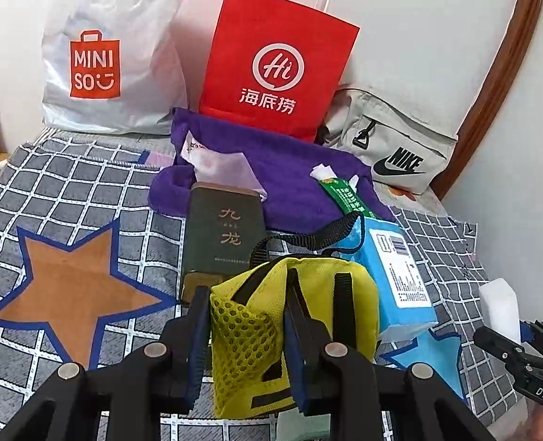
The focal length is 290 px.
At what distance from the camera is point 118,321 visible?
0.743ft

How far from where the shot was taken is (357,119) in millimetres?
538

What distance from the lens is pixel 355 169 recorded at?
52.8cm

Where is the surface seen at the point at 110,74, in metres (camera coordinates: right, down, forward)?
(-0.215, -0.203, 0.315)

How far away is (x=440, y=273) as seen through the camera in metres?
0.443

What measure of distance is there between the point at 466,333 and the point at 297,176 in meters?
0.396

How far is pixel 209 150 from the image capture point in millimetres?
420

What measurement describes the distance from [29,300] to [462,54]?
957 mm

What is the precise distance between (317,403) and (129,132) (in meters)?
0.456

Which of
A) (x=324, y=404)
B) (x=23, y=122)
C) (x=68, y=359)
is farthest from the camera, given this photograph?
(x=23, y=122)

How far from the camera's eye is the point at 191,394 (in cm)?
6.6

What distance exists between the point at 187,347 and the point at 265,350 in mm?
36

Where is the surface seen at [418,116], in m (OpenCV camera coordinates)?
(0.337, -0.233, 0.565)

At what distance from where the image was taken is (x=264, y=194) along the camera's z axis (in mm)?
393

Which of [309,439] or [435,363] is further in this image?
[435,363]

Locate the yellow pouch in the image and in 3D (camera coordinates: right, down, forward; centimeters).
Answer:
[361, 303], at (5.0, 4.5, 15.0)

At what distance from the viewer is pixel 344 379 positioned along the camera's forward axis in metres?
0.065

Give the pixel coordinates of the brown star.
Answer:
(79, 290)

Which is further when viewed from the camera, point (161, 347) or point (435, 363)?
point (435, 363)
